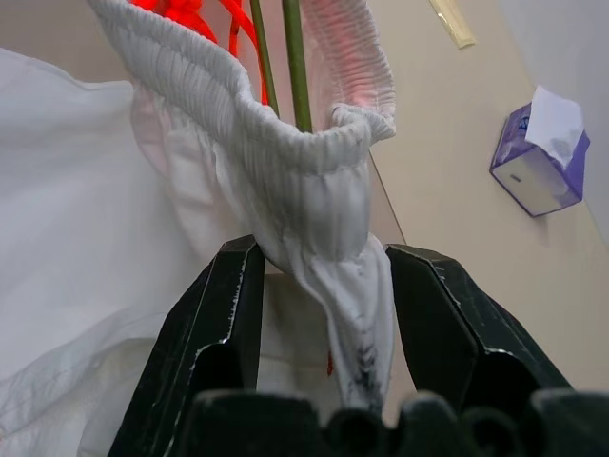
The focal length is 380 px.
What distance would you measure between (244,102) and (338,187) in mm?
27

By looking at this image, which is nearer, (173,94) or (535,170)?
(173,94)

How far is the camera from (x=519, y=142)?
1.365 ft

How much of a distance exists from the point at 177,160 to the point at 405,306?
75mm

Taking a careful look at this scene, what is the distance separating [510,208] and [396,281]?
0.430m

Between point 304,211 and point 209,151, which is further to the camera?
point 209,151

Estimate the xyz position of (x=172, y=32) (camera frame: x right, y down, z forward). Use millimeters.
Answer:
(-30, -46, 88)

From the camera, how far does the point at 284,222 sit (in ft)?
0.242

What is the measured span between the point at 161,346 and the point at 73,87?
23.9cm

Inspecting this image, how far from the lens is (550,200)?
0.428 m

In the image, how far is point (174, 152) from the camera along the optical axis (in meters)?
0.109

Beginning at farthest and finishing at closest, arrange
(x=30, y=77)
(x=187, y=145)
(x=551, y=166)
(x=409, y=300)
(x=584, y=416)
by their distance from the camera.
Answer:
(x=551, y=166), (x=30, y=77), (x=187, y=145), (x=409, y=300), (x=584, y=416)

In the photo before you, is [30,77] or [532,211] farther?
[532,211]

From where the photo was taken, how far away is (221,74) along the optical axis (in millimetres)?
83

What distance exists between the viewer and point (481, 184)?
1.415 ft

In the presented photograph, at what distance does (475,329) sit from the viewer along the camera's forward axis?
61 millimetres

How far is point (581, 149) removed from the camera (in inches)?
17.00

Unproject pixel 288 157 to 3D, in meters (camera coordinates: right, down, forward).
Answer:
(-0.002, -0.012, 0.064)

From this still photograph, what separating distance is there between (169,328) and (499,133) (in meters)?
0.524

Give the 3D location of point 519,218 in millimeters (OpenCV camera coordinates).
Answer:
(262, -10, 448)

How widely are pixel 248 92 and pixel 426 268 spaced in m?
0.050

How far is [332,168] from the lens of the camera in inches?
2.48

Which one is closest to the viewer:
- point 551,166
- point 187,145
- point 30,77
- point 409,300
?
point 409,300
